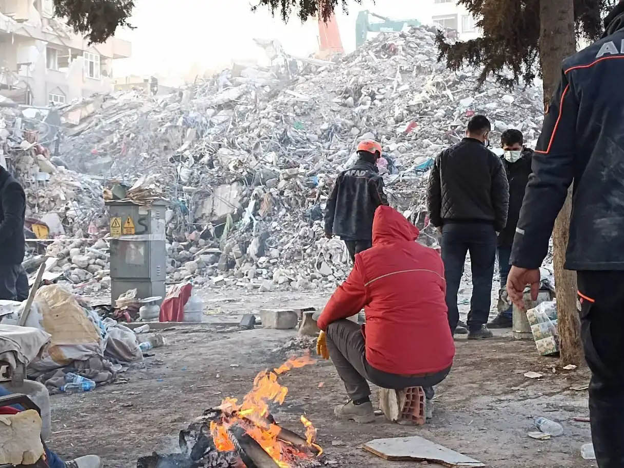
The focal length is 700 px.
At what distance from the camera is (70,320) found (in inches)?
234

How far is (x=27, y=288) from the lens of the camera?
8.02 metres

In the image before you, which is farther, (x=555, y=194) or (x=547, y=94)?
(x=547, y=94)

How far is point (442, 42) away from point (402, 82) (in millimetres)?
16994

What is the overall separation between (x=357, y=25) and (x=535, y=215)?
1296 inches

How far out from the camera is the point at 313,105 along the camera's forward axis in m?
23.1

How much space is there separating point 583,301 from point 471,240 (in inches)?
173

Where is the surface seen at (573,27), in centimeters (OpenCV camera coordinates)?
(199, -157, 532)

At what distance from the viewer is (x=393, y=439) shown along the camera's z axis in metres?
3.89

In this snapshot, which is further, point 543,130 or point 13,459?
point 543,130

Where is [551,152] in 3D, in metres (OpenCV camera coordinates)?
(0.88, -0.30, 2.55)

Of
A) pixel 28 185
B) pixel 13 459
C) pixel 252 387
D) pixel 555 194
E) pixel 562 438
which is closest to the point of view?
pixel 13 459

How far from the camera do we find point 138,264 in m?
9.83

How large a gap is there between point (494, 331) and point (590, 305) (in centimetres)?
531

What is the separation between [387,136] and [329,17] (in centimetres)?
1465

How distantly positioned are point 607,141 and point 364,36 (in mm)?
32913

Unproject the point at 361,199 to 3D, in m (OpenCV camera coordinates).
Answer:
(0.56, -0.39, 7.93)

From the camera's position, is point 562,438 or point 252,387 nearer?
point 562,438

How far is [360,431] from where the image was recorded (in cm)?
420

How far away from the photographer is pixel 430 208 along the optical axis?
7.01 m

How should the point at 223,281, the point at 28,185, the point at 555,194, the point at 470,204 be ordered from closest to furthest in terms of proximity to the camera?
the point at 555,194, the point at 470,204, the point at 223,281, the point at 28,185

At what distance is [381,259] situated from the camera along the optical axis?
3952mm

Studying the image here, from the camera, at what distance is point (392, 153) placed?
19338 millimetres
